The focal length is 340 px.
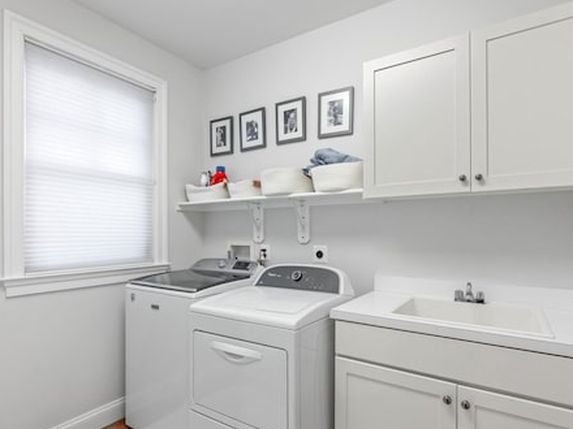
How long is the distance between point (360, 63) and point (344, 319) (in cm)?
157

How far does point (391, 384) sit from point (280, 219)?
4.44ft

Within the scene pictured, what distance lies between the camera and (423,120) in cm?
157

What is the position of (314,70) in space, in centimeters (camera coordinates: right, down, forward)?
(20, -96, 233)

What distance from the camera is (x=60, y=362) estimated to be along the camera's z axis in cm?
195

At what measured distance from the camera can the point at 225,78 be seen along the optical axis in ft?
9.24

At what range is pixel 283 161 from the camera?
8.09 ft

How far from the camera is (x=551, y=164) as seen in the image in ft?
4.25

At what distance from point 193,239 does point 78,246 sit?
2.82 feet

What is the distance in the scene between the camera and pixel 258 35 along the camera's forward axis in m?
2.45

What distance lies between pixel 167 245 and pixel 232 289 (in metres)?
0.79

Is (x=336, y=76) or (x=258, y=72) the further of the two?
(x=258, y=72)

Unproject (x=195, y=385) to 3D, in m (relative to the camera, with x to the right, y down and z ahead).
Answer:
(-0.45, 0.86, 1.67)

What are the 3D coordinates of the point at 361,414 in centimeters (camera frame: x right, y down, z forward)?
(33, 89, 143)

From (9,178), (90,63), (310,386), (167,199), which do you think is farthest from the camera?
(167,199)

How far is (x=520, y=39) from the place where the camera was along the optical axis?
137cm

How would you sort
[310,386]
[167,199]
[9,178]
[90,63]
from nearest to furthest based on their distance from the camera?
[310,386], [9,178], [90,63], [167,199]

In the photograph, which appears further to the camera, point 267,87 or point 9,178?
point 267,87

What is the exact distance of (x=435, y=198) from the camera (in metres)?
1.84

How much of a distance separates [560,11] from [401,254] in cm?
125

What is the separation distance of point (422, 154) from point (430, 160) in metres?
0.05

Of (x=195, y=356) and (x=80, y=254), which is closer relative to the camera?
(x=195, y=356)

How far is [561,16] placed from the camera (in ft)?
4.24
